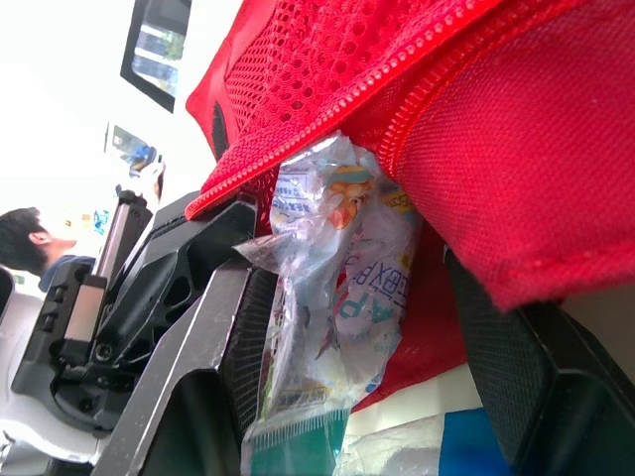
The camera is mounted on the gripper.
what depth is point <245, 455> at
7 cm.
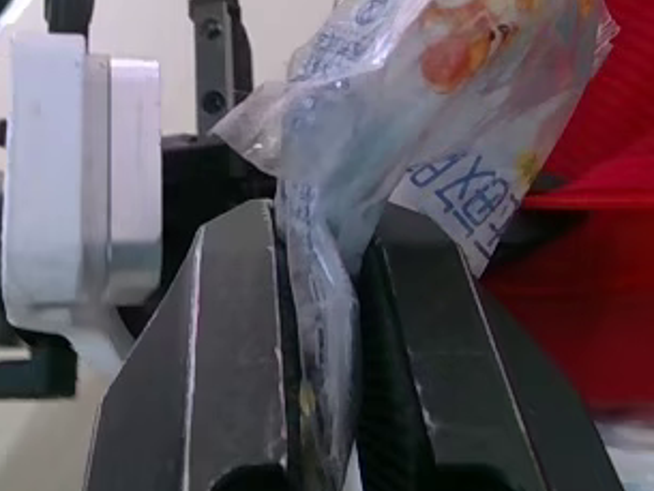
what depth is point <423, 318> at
7 cm.
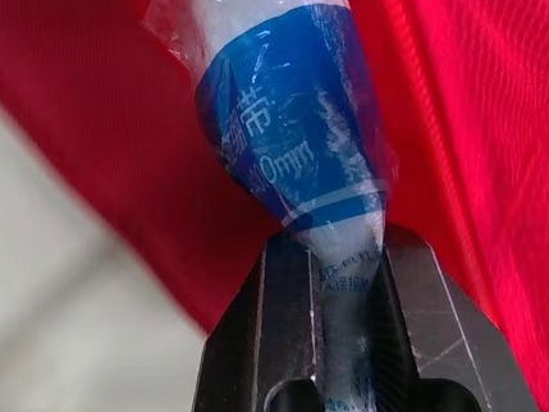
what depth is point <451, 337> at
6 cm.
